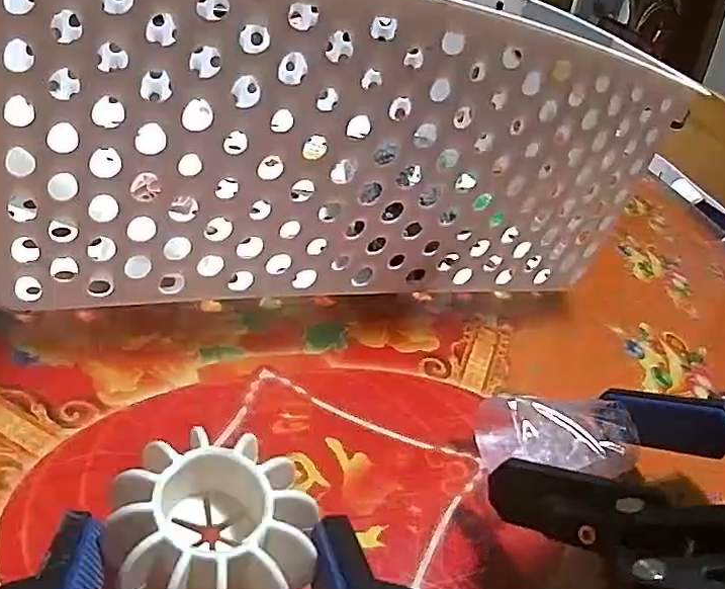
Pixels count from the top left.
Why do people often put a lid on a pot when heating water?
A lid keeps heat and steam in, so the water boils sooner.
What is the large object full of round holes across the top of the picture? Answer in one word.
Basket
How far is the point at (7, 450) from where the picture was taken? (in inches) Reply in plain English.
It's 5.8 in away.
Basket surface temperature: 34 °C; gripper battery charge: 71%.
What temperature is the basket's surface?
The basket's surface is at 34 °C.
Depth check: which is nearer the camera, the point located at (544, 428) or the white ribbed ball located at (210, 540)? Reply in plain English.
Looks like the white ribbed ball.
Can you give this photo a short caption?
Two grippers hold a white ribbed object and a clear plastic item in front of a perforated basket.
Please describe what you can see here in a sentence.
On a red and orange patterned surface stands a pale basket with many round holes, and in front of it dark gripper jaws are around a white ribbed piece on the left and a clear, shiny item on the right.
